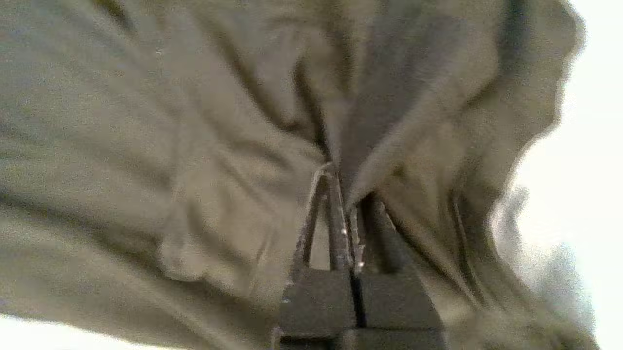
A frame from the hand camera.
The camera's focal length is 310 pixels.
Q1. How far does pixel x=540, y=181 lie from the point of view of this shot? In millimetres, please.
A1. 161 mm.

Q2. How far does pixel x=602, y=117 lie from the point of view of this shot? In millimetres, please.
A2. 153 mm.

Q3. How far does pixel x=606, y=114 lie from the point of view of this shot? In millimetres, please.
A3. 153 mm.

